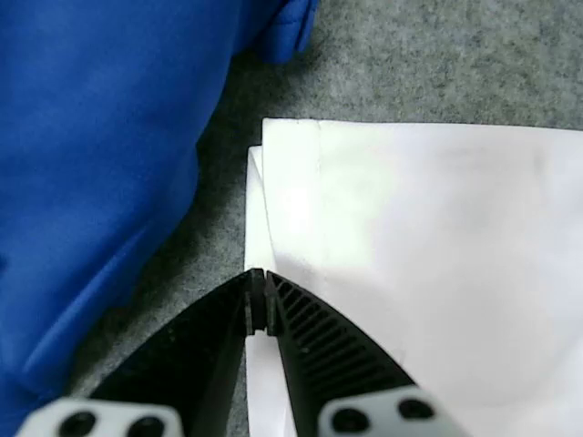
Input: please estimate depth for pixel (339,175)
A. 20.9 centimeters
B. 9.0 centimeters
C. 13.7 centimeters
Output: C.
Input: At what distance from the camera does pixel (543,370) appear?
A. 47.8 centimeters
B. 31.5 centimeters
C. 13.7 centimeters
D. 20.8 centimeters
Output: C.
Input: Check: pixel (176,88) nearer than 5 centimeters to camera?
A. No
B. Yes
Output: A.
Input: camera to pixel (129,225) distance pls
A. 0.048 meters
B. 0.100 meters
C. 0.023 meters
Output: B.
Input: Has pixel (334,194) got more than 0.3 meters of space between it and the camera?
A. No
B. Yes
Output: A.
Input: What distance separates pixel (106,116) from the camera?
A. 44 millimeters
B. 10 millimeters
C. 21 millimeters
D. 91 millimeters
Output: D.
